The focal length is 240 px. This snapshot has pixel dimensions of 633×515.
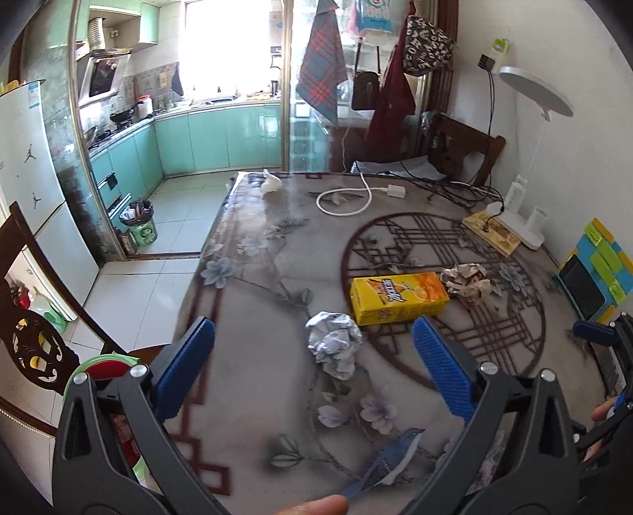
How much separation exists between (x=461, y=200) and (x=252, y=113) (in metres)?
2.210

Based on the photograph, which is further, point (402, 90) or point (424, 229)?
point (402, 90)

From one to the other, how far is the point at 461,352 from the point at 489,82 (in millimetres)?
1041

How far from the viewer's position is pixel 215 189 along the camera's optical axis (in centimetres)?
216.6

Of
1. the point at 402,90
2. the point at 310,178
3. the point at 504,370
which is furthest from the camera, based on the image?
the point at 402,90

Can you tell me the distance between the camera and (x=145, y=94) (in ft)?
6.739

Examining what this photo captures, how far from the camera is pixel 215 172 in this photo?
2485 mm

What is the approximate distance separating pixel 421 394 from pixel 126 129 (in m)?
2.554

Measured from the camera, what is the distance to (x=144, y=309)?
1.117m

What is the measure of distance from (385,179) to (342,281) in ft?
1.390

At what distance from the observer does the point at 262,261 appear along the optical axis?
0.396 meters

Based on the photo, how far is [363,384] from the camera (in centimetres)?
24.8

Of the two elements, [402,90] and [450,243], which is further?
[402,90]

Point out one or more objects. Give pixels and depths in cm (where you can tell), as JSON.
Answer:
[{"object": "crumpled paper wad", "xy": [467, 282], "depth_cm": 31.7}, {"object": "yellow carton", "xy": [398, 293], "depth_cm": 30.6}, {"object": "white cable", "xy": [348, 200]}, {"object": "crumpled silver foil ball", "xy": [334, 346], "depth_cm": 24.3}, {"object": "fridge", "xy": [28, 170]}, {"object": "dark wooden chair", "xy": [463, 145], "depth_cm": 80.6}]

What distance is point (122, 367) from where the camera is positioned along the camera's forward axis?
0.298 metres

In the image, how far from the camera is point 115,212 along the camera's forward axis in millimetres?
1379

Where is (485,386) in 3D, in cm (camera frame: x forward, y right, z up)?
(5.6, 5.5, -4.5)

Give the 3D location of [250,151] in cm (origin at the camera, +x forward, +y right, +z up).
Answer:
(240.2, -69.9, 103.5)
